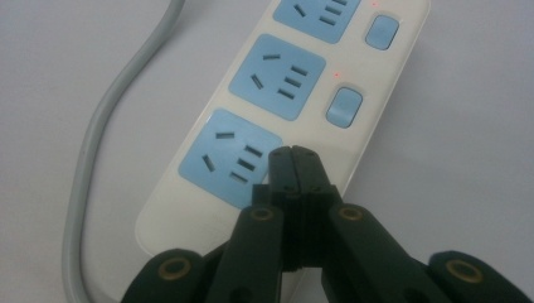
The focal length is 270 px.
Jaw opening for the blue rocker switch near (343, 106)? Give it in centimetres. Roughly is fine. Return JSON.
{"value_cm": 1}

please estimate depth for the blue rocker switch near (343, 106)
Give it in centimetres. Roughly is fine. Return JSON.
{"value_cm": 12}

